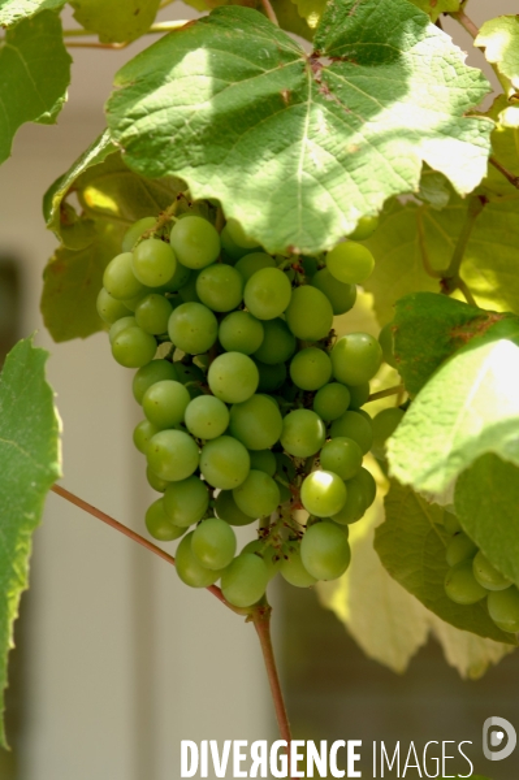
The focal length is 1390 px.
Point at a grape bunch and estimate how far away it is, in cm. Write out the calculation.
Pixel: (246, 399)
Endpoints: (195, 204), (285, 579)
Apparent span = √((285 - 195)² + (579 - 204)²) = 386 px
Real span ≈ 12.3 cm
Depth = focal length · real span / apparent span = 1390 · 12.3 / 386 = 44.3 cm
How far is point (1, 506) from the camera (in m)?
0.42
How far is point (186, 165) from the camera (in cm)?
41.4
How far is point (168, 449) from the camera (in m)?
0.43
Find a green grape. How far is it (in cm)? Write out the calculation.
Pixel: (325, 551)
Endpoints: (319, 523), (332, 579)
Apparent span = √((332 - 319)² + (579 - 523)²) = 57 px
Real span ≈ 1.8 cm
Depth = focal length · real span / apparent span = 1390 · 1.8 / 57 = 43.9 cm
